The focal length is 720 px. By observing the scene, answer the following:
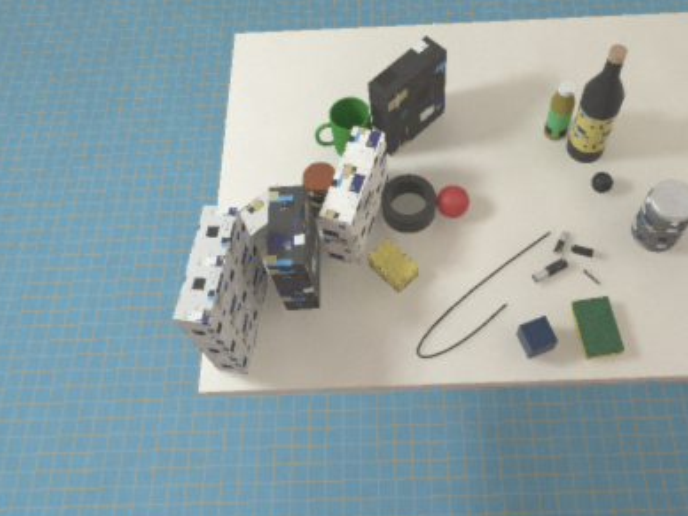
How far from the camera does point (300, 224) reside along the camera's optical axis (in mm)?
1234

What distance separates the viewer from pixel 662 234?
1.294m

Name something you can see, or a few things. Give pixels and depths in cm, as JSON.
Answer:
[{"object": "box", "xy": [355, 195], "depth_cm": 128.4}, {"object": "bottle", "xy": [561, 112], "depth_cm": 140.3}, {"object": "sponge", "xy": [392, 265], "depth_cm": 136.4}]

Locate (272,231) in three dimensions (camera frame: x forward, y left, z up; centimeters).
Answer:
(123.4, 12.1, 4.6)

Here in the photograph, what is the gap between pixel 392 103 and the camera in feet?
4.456

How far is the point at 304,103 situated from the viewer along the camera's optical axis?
1.595 metres

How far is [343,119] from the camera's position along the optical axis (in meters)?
1.512

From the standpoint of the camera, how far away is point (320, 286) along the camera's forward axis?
140.0 cm

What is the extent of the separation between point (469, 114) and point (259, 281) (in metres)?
0.583

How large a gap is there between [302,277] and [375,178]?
24.9 centimetres

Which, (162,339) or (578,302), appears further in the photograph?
(162,339)

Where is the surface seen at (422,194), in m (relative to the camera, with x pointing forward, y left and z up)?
(1.447, -0.159, 0.129)

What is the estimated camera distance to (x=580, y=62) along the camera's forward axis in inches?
61.85

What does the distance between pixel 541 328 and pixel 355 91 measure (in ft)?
2.227

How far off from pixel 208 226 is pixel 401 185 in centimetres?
43.7

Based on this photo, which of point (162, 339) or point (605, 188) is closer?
point (605, 188)

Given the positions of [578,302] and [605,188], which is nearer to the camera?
[578,302]

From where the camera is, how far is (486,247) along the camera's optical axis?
55.24 inches
